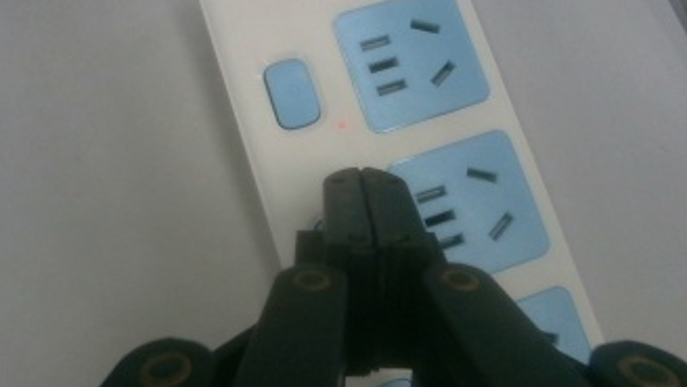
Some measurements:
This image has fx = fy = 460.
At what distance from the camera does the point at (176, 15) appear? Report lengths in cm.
Looks like 14.2 cm.
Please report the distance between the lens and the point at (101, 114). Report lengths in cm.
Depth: 13.7 cm.
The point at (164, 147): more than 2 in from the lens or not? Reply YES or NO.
YES
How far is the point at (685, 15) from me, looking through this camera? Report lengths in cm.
The camera is 16.2 cm from the point at (685, 15).
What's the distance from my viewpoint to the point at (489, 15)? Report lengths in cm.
15.5 cm.
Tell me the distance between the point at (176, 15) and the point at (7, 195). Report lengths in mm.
Just about 76 mm.
